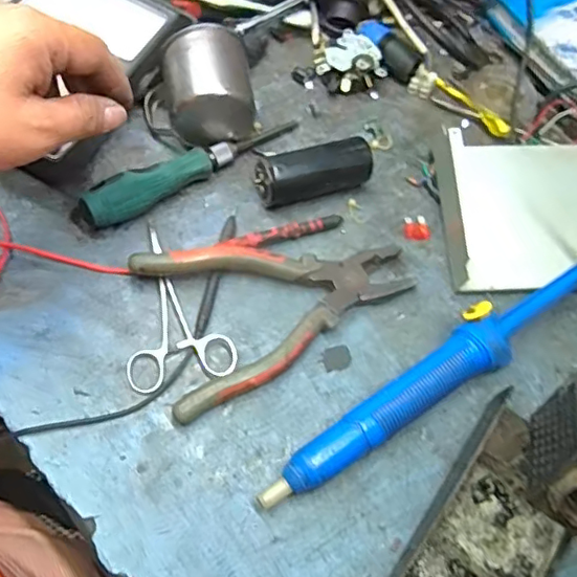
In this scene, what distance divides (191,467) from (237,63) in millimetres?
283

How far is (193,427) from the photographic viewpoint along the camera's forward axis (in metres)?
0.369

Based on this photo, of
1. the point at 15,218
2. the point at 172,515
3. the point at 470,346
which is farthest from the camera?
the point at 15,218

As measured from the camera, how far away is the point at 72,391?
0.369m

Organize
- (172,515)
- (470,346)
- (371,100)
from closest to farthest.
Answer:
(172,515)
(470,346)
(371,100)

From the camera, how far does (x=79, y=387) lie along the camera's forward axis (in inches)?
14.57

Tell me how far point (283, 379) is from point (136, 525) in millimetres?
128

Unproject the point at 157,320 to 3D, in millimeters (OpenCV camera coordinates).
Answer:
(-89, 22, 399)

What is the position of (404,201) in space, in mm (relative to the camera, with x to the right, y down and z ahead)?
(90, -67, 476)

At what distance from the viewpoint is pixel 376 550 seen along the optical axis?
35.1cm

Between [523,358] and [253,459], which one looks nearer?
[253,459]

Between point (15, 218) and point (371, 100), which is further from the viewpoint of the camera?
point (371, 100)

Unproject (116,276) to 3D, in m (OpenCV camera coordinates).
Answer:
(-0.119, -0.008, 0.409)

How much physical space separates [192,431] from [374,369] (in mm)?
129

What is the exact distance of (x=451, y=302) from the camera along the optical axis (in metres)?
0.439

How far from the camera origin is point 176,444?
1.188ft

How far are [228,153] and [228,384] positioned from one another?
185mm

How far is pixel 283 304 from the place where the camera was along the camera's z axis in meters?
0.418

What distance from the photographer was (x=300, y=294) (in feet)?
1.385

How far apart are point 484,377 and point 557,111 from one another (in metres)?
0.233

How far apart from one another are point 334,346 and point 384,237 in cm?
10.1

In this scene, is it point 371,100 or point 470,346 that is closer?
point 470,346

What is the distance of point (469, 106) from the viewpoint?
0.521 metres
